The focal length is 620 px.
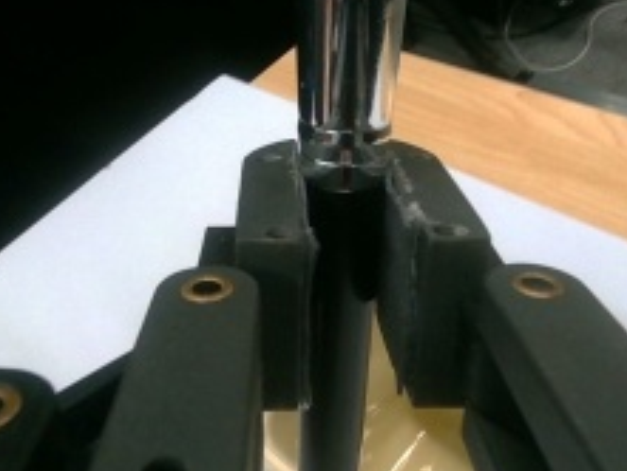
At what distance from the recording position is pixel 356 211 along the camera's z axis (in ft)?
0.32

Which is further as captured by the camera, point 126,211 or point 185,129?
point 185,129

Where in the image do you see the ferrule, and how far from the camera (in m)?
[353, 1], 0.084 m

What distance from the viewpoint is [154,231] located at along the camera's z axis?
1.344 ft

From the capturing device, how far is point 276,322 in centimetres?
8.4

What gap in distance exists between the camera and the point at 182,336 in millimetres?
67

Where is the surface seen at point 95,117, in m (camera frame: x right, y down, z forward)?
(-0.230, -0.124, 0.635)

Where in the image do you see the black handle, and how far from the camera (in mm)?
[333, 341], 102 mm

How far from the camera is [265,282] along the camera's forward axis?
0.08 meters

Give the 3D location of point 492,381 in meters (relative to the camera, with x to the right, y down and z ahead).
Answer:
(0.022, 0.018, 0.077)

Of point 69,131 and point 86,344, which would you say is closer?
point 86,344

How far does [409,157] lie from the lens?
0.10 m

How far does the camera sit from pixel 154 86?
68.1 cm

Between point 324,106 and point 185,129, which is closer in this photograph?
point 324,106

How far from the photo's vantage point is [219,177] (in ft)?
1.40

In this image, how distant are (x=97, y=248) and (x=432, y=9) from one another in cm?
118.9

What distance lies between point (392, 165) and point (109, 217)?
0.37m

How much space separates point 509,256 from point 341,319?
23.9 cm

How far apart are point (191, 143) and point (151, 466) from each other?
42.5 cm
